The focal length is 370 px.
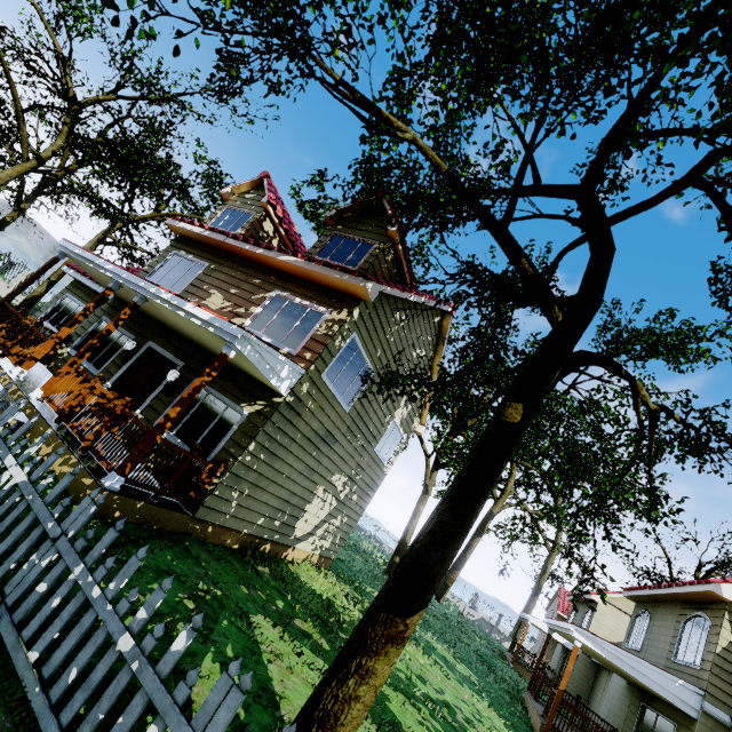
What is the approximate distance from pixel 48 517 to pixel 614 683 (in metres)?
21.8

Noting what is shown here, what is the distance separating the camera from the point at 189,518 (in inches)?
268

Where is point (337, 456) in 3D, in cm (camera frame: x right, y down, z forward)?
(-81, 264, 1061)

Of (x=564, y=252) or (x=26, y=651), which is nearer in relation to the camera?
(x=26, y=651)

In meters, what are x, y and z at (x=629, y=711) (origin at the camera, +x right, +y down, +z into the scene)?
(9.56, 12.55, 13.27)

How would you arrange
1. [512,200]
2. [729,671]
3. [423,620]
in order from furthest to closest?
1. [423,620]
2. [729,671]
3. [512,200]

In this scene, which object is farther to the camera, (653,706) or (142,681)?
(653,706)

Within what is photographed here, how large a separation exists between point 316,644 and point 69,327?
8197 millimetres

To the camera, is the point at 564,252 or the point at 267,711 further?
the point at 564,252

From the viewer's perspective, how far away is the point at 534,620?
23.3 meters

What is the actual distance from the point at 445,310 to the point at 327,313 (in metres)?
5.65

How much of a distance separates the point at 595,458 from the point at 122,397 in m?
11.0

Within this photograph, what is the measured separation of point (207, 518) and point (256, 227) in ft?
29.3

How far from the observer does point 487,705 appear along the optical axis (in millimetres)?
10273

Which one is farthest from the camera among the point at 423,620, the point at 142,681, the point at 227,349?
the point at 423,620

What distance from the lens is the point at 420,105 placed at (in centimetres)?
953

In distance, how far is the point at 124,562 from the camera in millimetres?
4691

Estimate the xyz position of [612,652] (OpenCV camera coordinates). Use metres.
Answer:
(7.27, 8.45, 10.79)

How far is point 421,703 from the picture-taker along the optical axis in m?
7.00

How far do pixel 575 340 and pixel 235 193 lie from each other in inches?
498

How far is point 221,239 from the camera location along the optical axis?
425 inches

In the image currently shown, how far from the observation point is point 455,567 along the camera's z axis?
2967 cm

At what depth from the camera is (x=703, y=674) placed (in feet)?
33.6
